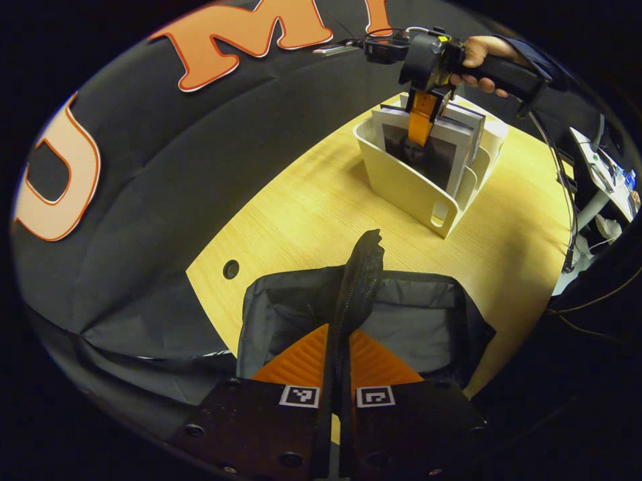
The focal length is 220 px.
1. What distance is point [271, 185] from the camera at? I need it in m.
About 0.603 metres.
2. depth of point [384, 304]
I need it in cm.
About 34.1 centimetres.
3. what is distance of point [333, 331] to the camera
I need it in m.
About 0.122 metres.
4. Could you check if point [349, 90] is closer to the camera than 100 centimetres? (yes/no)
Yes.
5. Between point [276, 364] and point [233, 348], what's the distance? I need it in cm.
About 42.2 centimetres.
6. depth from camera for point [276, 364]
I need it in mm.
About 87 millimetres.
